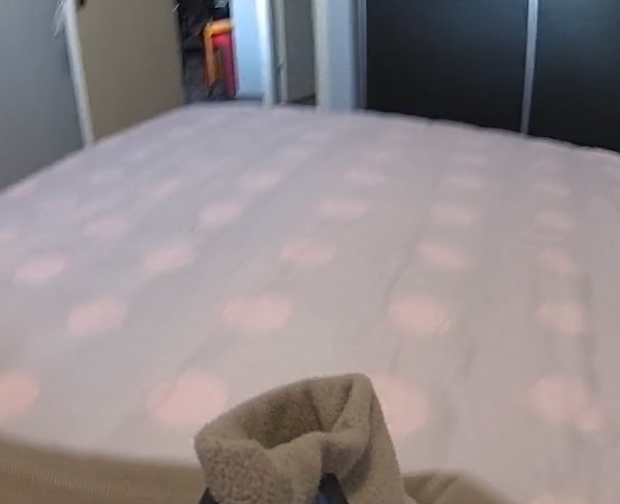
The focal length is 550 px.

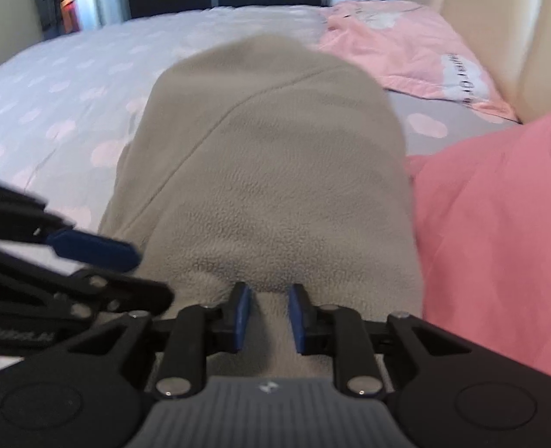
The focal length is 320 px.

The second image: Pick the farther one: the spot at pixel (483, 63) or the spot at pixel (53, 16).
The spot at pixel (53, 16)
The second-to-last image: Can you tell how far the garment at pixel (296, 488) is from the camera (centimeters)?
Roughly 11.5 cm
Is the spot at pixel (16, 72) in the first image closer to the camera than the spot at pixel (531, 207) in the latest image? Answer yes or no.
No
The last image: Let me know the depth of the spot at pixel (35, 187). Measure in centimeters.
Roughly 37.3 cm
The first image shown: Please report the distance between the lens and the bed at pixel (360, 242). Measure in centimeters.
Roughly 74.3 cm
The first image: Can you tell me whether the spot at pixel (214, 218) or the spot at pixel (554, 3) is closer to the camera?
The spot at pixel (214, 218)
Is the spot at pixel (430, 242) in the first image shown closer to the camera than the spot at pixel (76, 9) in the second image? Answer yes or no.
Yes
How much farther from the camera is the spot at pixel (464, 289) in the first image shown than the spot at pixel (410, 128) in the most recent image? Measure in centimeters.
19.7 cm
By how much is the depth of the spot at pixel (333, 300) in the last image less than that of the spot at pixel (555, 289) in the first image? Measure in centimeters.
51.1 cm
